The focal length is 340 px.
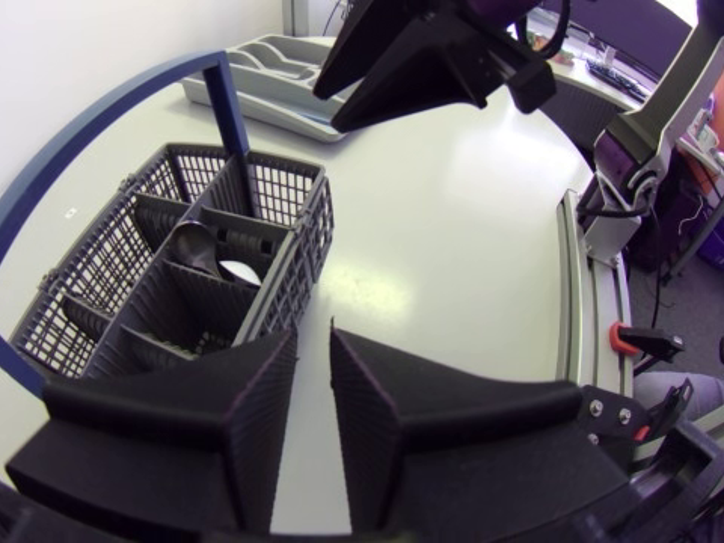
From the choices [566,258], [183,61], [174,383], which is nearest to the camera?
[174,383]

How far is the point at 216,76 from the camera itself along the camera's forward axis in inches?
6.92

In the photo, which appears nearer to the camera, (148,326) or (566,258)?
(148,326)

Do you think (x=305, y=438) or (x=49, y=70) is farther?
(x=49, y=70)

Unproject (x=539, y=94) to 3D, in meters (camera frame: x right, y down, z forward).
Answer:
(0.078, -0.071, 0.116)

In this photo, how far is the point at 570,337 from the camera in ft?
0.956

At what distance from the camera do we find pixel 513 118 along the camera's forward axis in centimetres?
57.5

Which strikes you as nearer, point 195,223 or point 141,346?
point 141,346

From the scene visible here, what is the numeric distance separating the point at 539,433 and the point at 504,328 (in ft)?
0.966

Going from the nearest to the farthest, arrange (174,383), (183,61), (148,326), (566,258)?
(174,383)
(183,61)
(148,326)
(566,258)

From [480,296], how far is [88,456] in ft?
1.109

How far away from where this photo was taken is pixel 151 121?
1.564 ft

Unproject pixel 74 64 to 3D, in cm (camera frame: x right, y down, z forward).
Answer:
(-56.8, -41.9, 40.8)

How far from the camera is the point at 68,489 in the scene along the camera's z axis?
0.022m

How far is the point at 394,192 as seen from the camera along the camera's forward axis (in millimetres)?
407

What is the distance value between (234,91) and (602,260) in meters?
0.402

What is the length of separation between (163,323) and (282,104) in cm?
44.0

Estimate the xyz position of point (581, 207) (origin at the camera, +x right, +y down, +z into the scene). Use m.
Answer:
(0.277, -0.072, 0.358)

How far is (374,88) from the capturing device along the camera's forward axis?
15.3 cm

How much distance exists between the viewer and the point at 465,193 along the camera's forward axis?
1.371 ft

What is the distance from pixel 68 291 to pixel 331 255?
24.2 cm

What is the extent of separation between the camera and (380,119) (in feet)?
0.564

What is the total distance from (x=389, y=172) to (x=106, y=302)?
1.166ft
